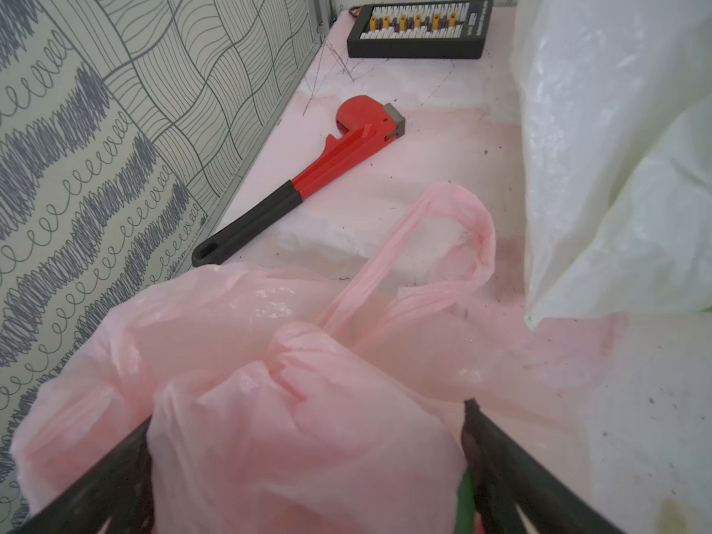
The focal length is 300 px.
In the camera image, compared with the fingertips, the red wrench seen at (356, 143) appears higher.
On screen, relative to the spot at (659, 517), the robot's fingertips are higher.
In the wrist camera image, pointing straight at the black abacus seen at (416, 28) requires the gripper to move up.
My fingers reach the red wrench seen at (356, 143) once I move 1.5 inches to the right, 2.1 inches up and 8.7 inches forward.
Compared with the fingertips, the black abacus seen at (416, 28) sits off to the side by 4.3 inches to the right.
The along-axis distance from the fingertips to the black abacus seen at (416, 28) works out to 13.0 inches.
